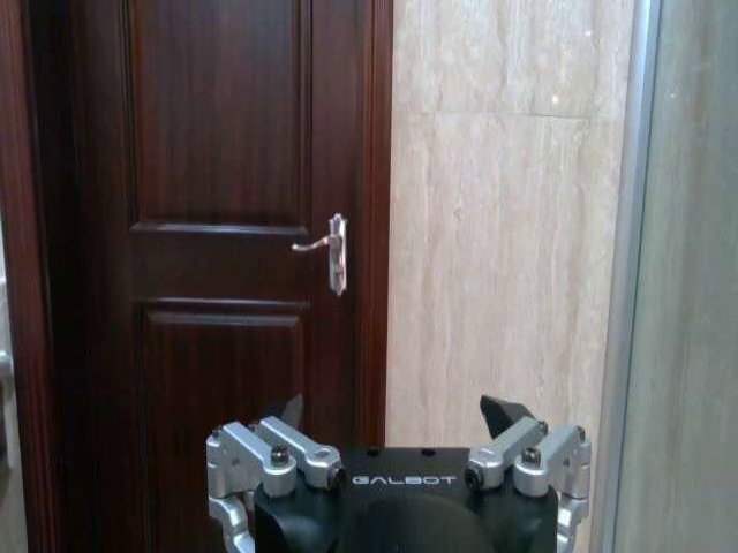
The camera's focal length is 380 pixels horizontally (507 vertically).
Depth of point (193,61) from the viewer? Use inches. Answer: 34.4
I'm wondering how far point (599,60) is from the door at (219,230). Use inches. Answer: 34.9
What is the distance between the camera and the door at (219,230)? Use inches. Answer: 35.8
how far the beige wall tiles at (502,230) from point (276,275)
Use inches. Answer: 21.0
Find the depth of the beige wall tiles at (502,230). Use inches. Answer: 31.7
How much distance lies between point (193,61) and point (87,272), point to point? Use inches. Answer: 18.2
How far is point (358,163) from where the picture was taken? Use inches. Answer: 32.0
